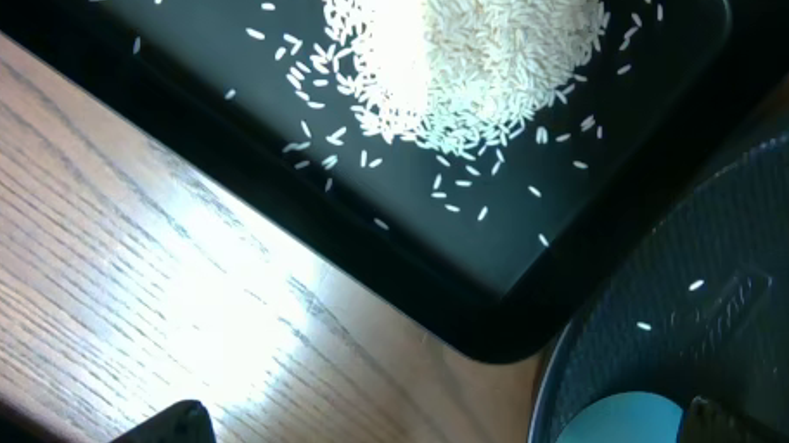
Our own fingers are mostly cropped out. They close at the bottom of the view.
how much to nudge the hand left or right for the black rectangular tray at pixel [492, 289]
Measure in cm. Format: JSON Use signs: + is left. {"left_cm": -2.0}
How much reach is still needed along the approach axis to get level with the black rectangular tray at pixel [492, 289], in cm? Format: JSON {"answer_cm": 14.3}
